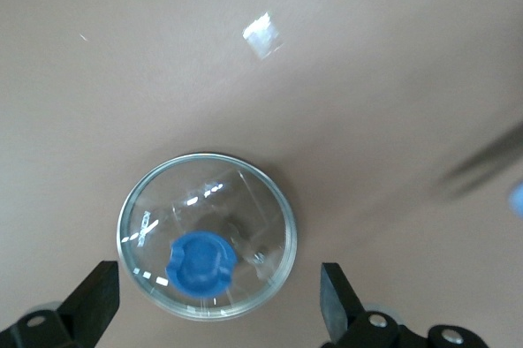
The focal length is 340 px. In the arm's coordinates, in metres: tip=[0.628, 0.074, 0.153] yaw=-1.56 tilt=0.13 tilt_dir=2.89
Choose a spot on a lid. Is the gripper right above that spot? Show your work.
Lid: at (207, 246)
Where the gripper would land: (237, 171)
Gap right in the image ≈ -0.023 m
Gap up in the image ≈ -0.047 m
Image right, in the arm's axes = (cos(yaw), sin(yaw)) = (cos(-1.56), sin(-1.56)) = (0.011, -1.000)
Image up, in the arm's axes = (-sin(yaw), cos(yaw)) = (1.000, 0.011)
Move = gap right × image right + gap up × image up = -0.023 × (0.011, -1.000) + (-0.047) × (1.000, 0.011) = (-0.047, 0.022) m
Goal = tip + move = (0.628, 0.074) + (-0.047, 0.022) = (0.581, 0.096) m
Distance to move = √((-0.047)² + 0.022²) = 0.052 m
Lined up (within 0.02 m)? 0.052 ≥ 0.02, so no
